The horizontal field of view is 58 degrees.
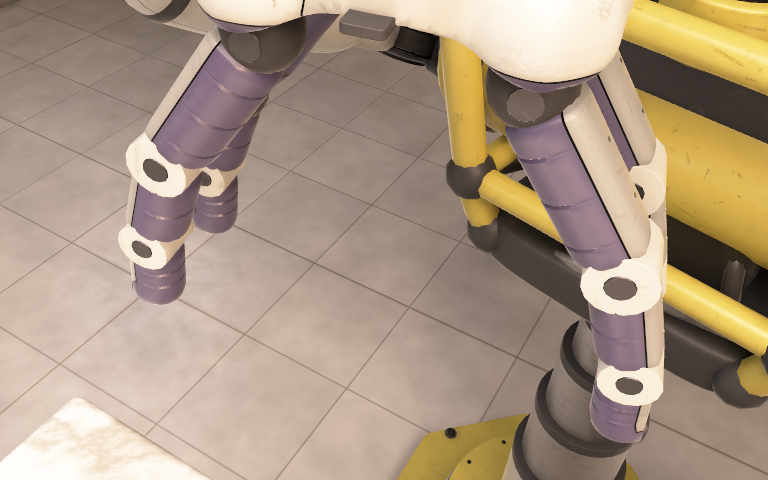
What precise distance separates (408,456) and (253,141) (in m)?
1.247

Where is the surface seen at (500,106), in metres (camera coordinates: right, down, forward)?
(0.037, -0.042, 0.222)

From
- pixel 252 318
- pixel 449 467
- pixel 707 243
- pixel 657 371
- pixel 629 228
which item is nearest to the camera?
pixel 629 228

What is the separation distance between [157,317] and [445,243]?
805 mm

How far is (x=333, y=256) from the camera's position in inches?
76.34

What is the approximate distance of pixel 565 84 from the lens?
0.207 meters

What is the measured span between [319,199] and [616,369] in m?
1.871

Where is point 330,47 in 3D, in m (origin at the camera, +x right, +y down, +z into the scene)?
(-0.056, -0.200, 0.726)

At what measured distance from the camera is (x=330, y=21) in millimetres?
297

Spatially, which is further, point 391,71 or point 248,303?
point 391,71

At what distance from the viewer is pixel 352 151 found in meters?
2.314

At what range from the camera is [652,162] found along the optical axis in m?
0.289

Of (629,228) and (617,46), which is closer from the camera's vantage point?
(617,46)

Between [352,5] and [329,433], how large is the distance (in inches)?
55.76

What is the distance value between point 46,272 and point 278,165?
752 millimetres

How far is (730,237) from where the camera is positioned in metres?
0.600

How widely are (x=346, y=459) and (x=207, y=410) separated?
332mm

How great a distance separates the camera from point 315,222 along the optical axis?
204.1 cm

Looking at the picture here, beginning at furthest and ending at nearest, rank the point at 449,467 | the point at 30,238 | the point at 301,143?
1. the point at 301,143
2. the point at 30,238
3. the point at 449,467

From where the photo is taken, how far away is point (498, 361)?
1696mm

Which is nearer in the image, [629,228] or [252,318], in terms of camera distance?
[629,228]

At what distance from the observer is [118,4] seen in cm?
303.9

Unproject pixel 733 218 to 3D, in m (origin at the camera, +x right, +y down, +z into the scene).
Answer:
(0.290, -0.018, 0.580)
